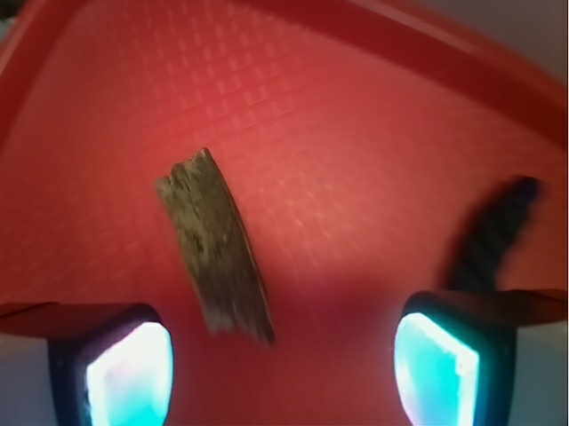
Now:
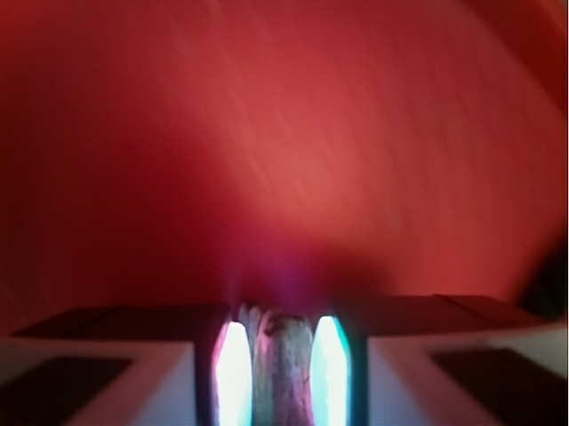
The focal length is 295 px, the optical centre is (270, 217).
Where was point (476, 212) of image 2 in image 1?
[388, 175]
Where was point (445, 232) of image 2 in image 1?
[363, 190]
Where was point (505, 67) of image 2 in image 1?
[396, 74]
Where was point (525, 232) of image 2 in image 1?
[447, 189]
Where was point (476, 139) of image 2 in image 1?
[377, 125]
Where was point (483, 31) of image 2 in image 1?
[372, 55]
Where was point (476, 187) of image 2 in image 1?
[384, 157]
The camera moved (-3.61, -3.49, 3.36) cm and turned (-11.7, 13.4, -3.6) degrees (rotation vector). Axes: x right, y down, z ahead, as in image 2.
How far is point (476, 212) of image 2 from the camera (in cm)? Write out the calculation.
Match in image 1: (388, 175)
Lens distortion: too large to triangulate
Depth ≈ 7.7 cm
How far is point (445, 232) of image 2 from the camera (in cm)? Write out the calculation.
Match in image 1: (363, 190)
Lens distortion: small
With the camera's turn undone = (363, 190) rotated by (11.7, -13.4, 3.6) degrees = (296, 134)
Disparity in x = 296 − 445 = -149 px
Pixels from centre = 296 − 270 = 26 px
Depth = (focal length × move right − pixels from centre × move ahead) / disparity = (295 × (-3.61) − 26 × 3.36) / (-149) = (-1064.95 − 87.36) / (-149) = -1152.31 / (-149) = 7.7 cm
